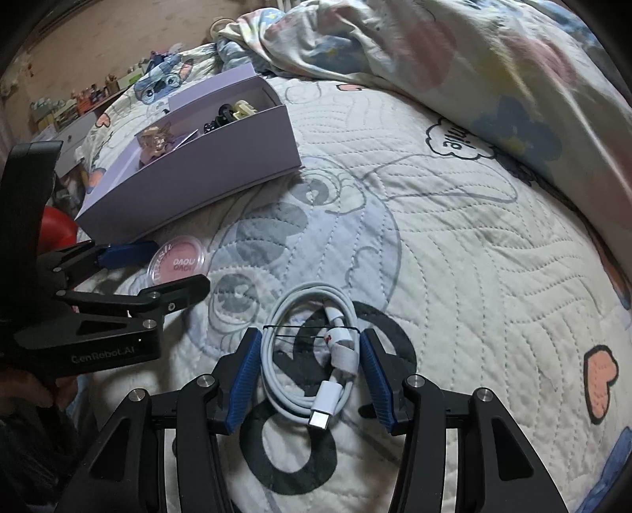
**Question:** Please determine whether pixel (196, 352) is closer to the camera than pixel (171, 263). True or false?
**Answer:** true

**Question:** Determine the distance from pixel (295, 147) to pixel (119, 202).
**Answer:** 15.7 cm

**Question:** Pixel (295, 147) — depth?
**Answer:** 17.3 cm

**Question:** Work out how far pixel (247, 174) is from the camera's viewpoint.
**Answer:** 17.9 cm

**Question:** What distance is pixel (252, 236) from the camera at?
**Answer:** 16.8 cm

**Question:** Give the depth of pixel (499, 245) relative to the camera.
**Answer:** 13.9 cm

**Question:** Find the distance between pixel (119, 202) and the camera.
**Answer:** 15.4 cm

